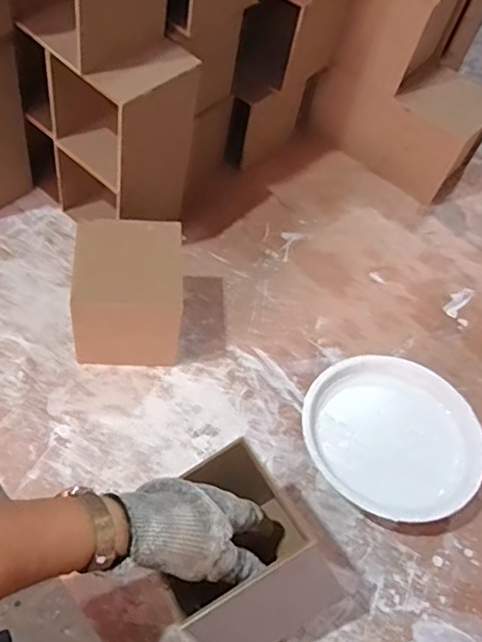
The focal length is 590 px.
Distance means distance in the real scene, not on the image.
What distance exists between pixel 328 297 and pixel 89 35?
1.290ft

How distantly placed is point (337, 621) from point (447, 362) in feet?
1.065

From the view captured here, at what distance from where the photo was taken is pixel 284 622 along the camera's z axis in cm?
46.3

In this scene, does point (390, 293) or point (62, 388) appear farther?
point (390, 293)

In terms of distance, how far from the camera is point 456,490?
1.899 feet

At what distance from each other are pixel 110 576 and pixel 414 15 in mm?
695

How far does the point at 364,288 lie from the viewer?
2.531ft

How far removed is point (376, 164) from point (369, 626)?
1.998 ft

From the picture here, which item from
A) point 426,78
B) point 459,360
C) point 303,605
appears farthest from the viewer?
point 426,78

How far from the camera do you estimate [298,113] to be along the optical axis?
875mm

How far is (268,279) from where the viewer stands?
751mm

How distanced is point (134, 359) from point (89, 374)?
2.27 inches

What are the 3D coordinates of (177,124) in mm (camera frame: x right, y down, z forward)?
(-71, -205, 643)

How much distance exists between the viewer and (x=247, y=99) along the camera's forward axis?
0.765m

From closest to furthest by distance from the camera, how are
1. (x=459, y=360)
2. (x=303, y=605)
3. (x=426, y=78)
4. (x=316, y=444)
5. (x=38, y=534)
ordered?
(x=38, y=534) → (x=303, y=605) → (x=316, y=444) → (x=459, y=360) → (x=426, y=78)

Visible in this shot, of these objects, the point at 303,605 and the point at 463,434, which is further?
the point at 463,434

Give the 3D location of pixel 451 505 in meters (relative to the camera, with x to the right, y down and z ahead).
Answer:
(0.191, 0.173, 0.566)

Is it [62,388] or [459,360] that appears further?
[459,360]

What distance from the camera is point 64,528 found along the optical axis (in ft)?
1.135

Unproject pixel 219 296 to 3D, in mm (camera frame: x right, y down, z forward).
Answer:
(-29, -26, 720)

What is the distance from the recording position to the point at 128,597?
1.659 feet

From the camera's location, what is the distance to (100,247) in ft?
1.878

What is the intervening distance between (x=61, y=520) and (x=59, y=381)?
289 millimetres
